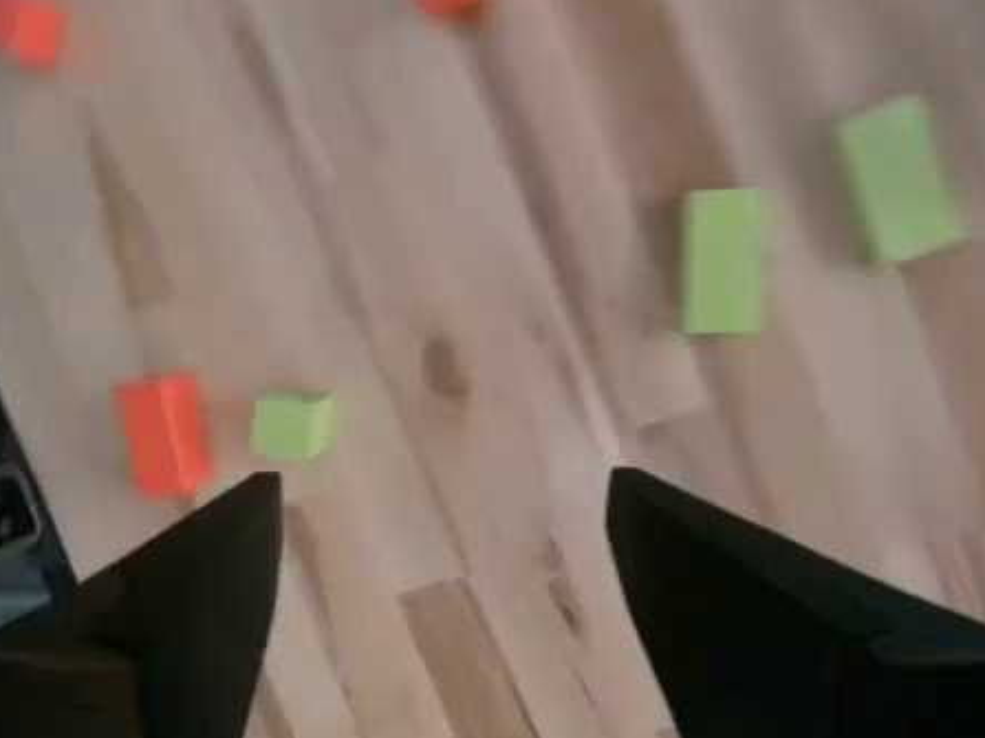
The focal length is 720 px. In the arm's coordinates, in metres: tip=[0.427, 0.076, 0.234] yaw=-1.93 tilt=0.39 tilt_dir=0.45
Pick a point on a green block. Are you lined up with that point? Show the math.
Green block: pixel (913, 221)
Where the gripper would land: (557, 369)
Gap right in the picture ≈ 0.141 m
Gap up in the picture ≈ 0.065 m
Picture right, in the arm's axes = (cos(yaw), sin(yaw)) = (cos(-1.93), sin(-1.93)) = (-0.352, -0.936)
Picture up, in the arm's axes = (-sin(yaw), cos(yaw)) = (0.936, -0.352)
Move = gap right · picture right + gap up · picture up = 0.141 · (-0.352, -0.936) + 0.065 · (0.936, -0.352) = (0.011, -0.155) m
Target = tip + move = (0.427, 0.076) + (0.011, -0.155) = (0.438, -0.079) m
Distance to move = √(0.011² + (-0.155)²) = 0.155 m
Lined up (within 0.02 m)? 0.155 ≥ 0.02, so no
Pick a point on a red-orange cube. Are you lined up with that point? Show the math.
Red-orange cube: pixel (159, 404)
Where the gripper would land: (557, 369)
Gap right in the picture ≈ -0.196 m
Gap up in the picture ≈ -0.020 m
Picture right, in the arm's axes = (cos(yaw), sin(yaw)) = (cos(-1.93), sin(-1.93)) = (-0.352, -0.936)
Picture up, in the arm's axes = (-sin(yaw), cos(yaw)) = (0.936, -0.352)
Move = gap right · picture right + gap up · picture up = -0.196 · (-0.352, -0.936) + (-0.020) · (0.936, -0.352) = (0.050, 0.190) m
Target = tip + move = (0.427, 0.076) + (0.050, 0.190) = (0.477, 0.266) m
Distance to move = √(0.050² + 0.190²) = 0.196 m
Lined up (within 0.02 m)? 0.196 ≥ 0.02, so no
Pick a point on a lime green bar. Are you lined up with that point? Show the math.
Lime green bar: pixel (291, 430)
Where the gripper would land: (557, 369)
Gap right in the picture ≈ -0.123 m
Gap up in the picture ≈ -0.030 m
Picture right, in the arm's axes = (cos(yaw), sin(yaw)) = (cos(-1.93), sin(-1.93)) = (-0.352, -0.936)
Picture up, in the arm's axes = (-sin(yaw), cos(yaw)) = (0.936, -0.352)
Move = gap right · picture right + gap up · picture up = -0.123 · (-0.352, -0.936) + (-0.030) · (0.936, -0.352) = (0.015, 0.126) m
Target = tip + move = (0.427, 0.076) + (0.015, 0.126) = (0.442, 0.202) m
Distance to move = √(0.015² + 0.126²) = 0.127 m
Lined up (within 0.02 m)? 0.127 ≥ 0.02, so no
